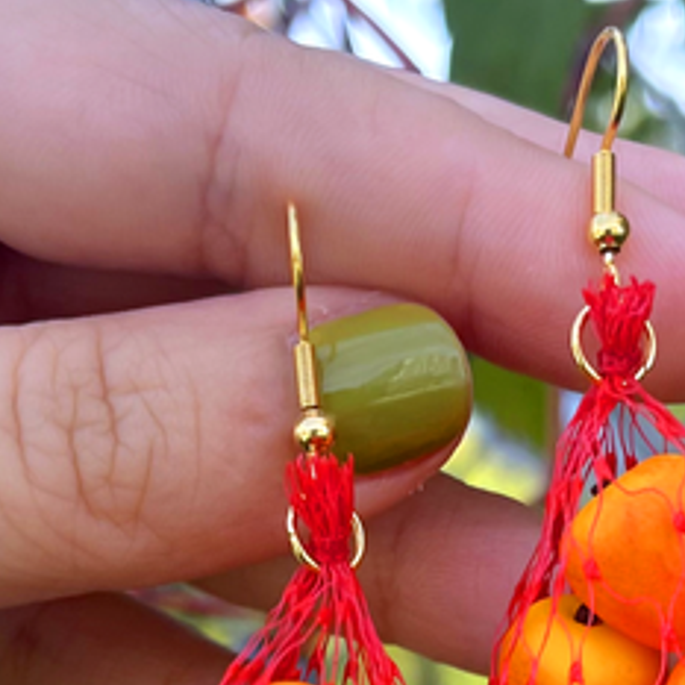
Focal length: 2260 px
Q1. The gold ear wire at (310,398) and the spot at pixel (489,1): which one is nearer to the camera? Use a full sentence.
A1. For the gold ear wire at (310,398) versus the spot at pixel (489,1), closer to the camera is the gold ear wire at (310,398).

Q2. What's the distance from my viewpoint to the spot at pixel (501,7)? Use a full sentence.
A2. From where the picture was taken, the spot at pixel (501,7) is about 22.6 centimetres away.

Q3. What distance is the spot at pixel (468,13) from the camera at? Use a full sentence.
A3. The range from the camera to the spot at pixel (468,13) is 22.6 centimetres.

Q4. Estimate the distance from the camera to the spot at pixel (415,221). Use a full sentence.
A4. The camera's distance to the spot at pixel (415,221) comes out to 20.3 centimetres.

